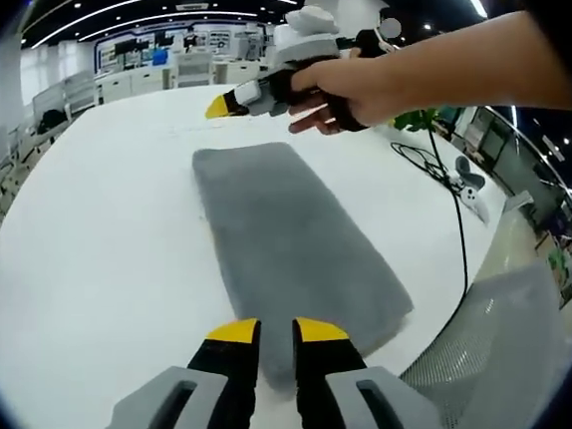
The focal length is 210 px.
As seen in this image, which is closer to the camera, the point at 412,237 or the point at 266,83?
the point at 266,83

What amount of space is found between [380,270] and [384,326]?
0.254 ft

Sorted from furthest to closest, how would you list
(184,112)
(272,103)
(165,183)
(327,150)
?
(184,112) → (327,150) → (165,183) → (272,103)

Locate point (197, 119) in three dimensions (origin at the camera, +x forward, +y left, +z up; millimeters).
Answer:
(499, 239, 261)

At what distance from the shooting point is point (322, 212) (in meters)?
0.309

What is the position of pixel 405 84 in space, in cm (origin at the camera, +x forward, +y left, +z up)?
(12.8, -9.6, 10.7)

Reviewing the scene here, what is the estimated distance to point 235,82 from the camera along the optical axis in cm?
225.9

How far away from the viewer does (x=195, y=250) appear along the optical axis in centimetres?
22.1

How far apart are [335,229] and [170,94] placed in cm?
88.2

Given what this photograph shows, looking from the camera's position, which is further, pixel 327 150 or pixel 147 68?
pixel 147 68

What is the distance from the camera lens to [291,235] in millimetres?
264

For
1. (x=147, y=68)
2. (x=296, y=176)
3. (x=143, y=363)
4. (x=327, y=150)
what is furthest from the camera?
(x=147, y=68)

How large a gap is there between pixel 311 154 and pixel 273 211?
210mm

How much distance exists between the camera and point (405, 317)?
20.3 cm

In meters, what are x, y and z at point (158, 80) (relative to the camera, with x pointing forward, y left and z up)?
(1.795, 1.500, 1.612)

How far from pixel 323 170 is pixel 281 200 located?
0.137m

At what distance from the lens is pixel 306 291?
212 mm

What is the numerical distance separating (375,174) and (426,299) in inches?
11.90

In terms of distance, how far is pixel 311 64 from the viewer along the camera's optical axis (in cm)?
18.5

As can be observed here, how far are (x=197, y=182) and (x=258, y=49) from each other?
3.549 m

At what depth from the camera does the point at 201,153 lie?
369 millimetres

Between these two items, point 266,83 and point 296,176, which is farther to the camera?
point 296,176

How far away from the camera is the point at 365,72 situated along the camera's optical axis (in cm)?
14.2
